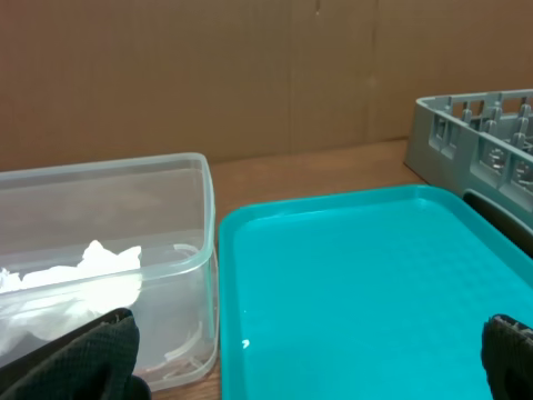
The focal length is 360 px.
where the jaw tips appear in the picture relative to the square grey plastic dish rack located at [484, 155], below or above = below
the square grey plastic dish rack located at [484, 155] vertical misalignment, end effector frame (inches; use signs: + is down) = 2.6
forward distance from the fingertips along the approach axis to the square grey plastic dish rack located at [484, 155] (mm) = 340
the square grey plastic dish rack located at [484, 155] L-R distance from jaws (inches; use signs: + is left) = -8.1
